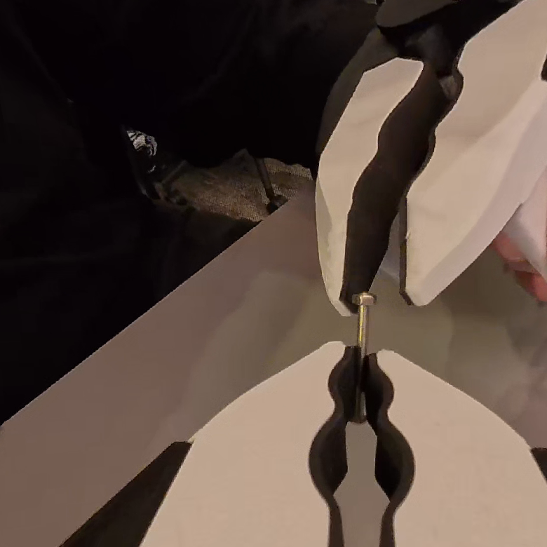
**Is the spot at x=41, y=134 further away from the camera than the small screw located at x=362, y=332? Write 1 for yes and 0 for no.**
1

**Need the closer of the spot at x=494, y=280 and the spot at x=287, y=479 to the camera.**
spot at x=287, y=479

**what is the distance from camera to the spot at x=241, y=109 minus the distance to the spot at x=19, y=399
I need it in cm.**
11.3

**From this vantage point, how far off is the spot at x=296, y=425, in cm?**
9.7

**What is the depth value of the spot at x=161, y=12, in cm?**
37.6

